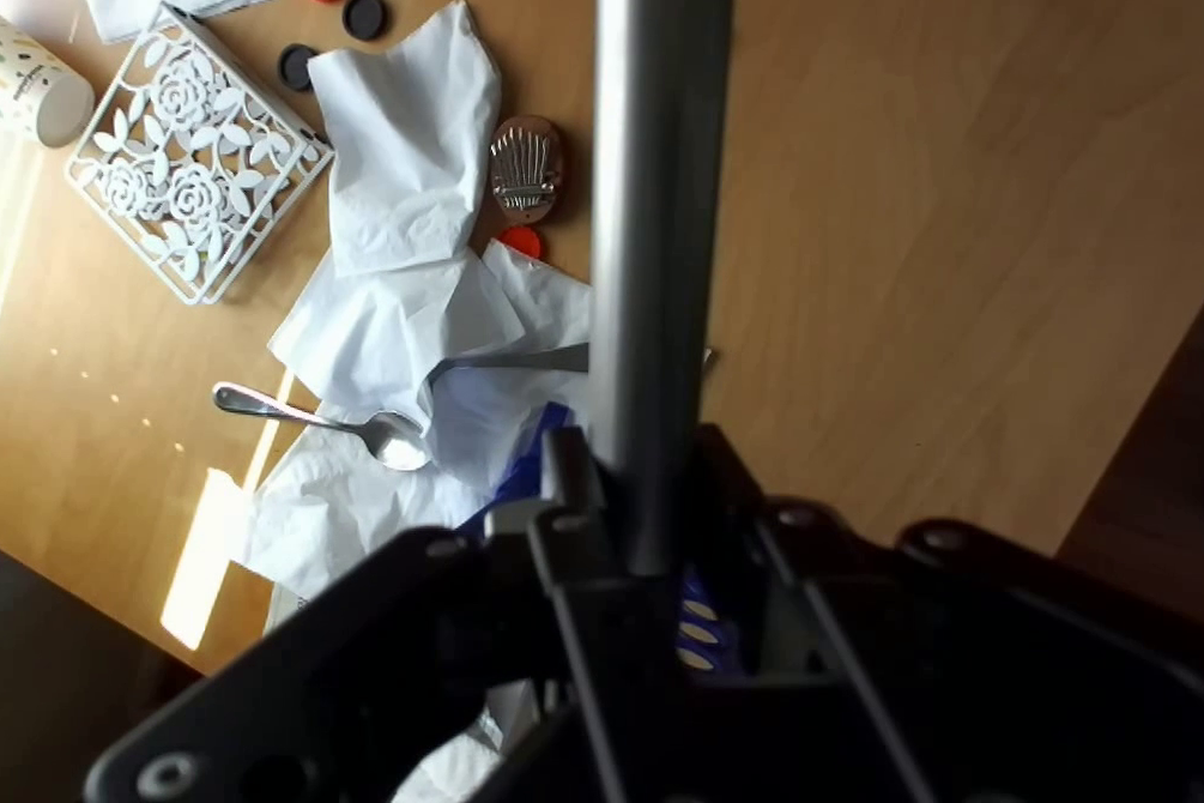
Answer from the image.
Query: How far from the camera would you say the spoon at (391, 433) is? Reply in plain English.
Result: 62.9 centimeters.
Query: I'm about to grab the white flower-patterned holder. How wide is it? Reply in plain English.
Result: Approximately 15.8 centimeters.
Query: Let me know the depth of the white flower-patterned holder. Reply in plain English.
Result: 63.1 centimeters from the camera.
